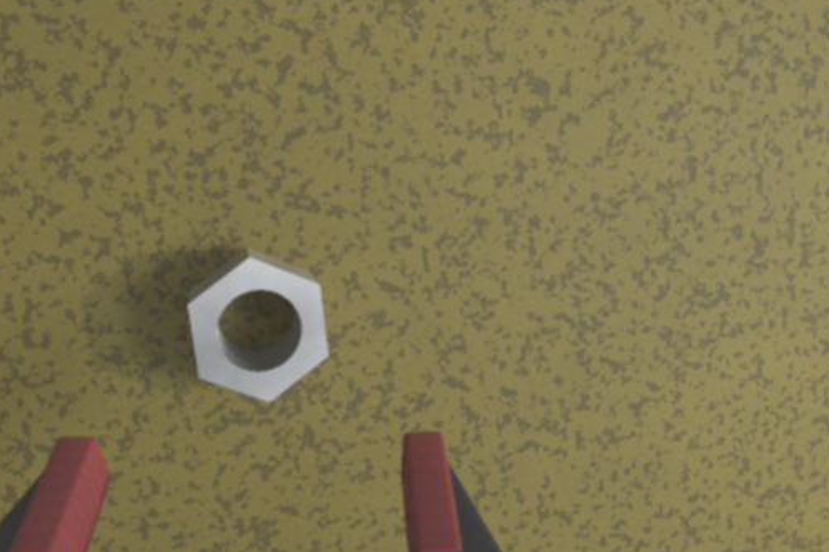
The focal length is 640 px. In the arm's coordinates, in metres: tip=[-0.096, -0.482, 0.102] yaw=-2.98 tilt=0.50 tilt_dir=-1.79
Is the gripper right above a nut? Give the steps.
Nut: at (270, 361)
Spot straight below the gripper: (239, 345)
Gap right in the image ≈ 0.007 m
Gap up in the image ≈ -0.001 m
Image right, in the arm's axes = (cos(yaw), sin(yaw)) = (cos(-2.98), sin(-2.98)) = (-0.987, -0.161)
Image up, in the arm's axes = (-sin(yaw), cos(yaw)) = (0.161, -0.987)
Move = gap right × image right + gap up × image up = 0.007 × (-0.987, -0.161) + (-0.001) × (0.161, -0.987) = (-0.007, 0.000) m
Goal = tip + move = (-0.096, -0.482) + (-0.007, 0.000) = (-0.103, -0.482) m
Distance to move = √((-0.007)² + 0.000²) = 0.007 m
Lined up (within 0.02 m)? 0.007 < 0.02, so yes
